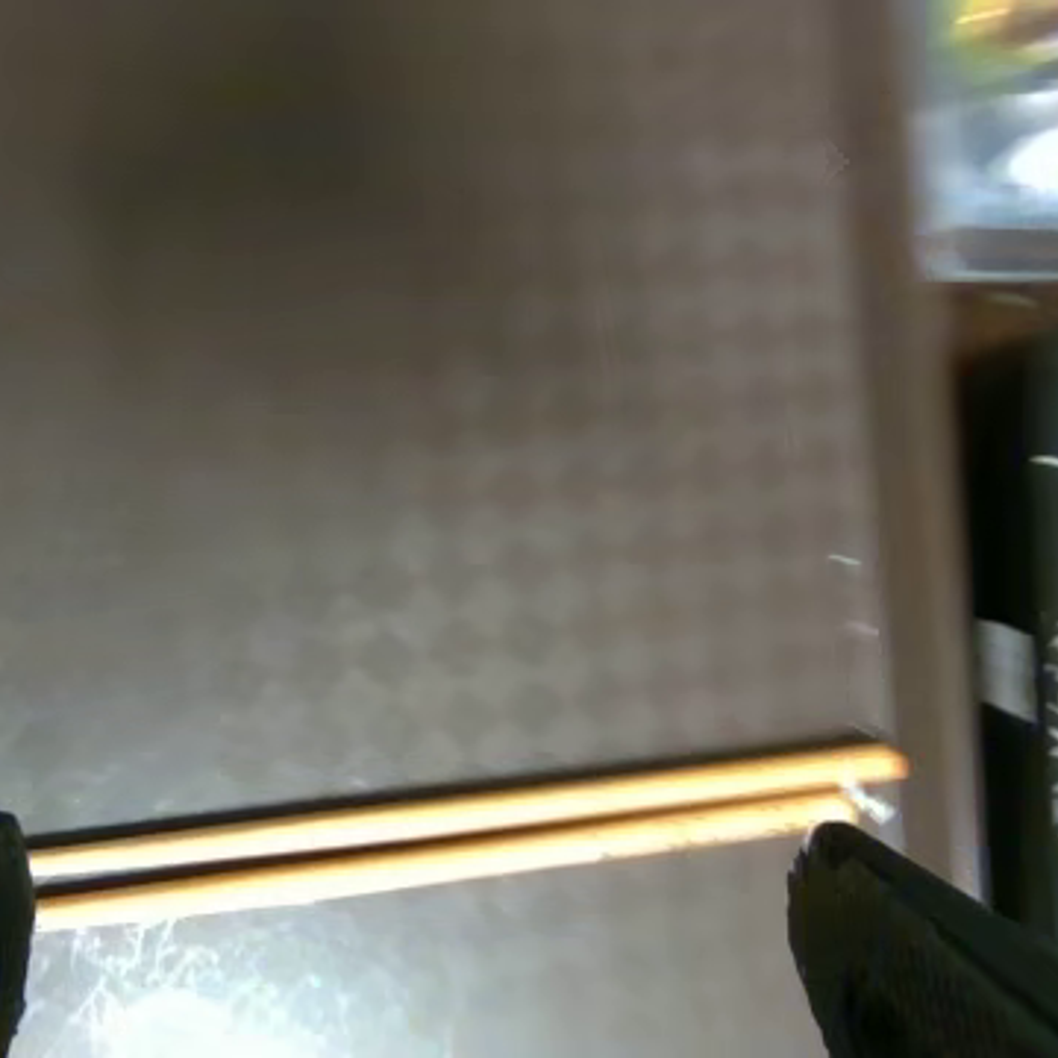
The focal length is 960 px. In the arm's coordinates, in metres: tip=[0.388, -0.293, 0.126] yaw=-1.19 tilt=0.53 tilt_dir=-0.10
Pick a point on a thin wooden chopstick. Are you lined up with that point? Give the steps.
Thin wooden chopstick: pixel (697, 783)
Spot straight below the gripper: (263, 679)
Gap right in the picture ≈ 0.111 m
Gap up in the picture ≈ -0.030 m
Picture right, in the arm's axes = (cos(yaw), sin(yaw)) = (cos(-1.19), sin(-1.19)) = (0.372, -0.928)
Picture up, in the arm's axes = (-sin(yaw), cos(yaw)) = (0.928, 0.372)
Move = gap right × picture right + gap up × picture up = 0.111 × (0.372, -0.928) + (-0.030) × (0.928, 0.372) = (0.013, -0.114) m
Target = tip + move = (0.388, -0.293) + (0.013, -0.114) = (0.401, -0.407) m
Length of the move = √(0.013² + (-0.114)²) = 0.115 m
Lined up (within 0.02 m)? 0.115 ≥ 0.02, so no
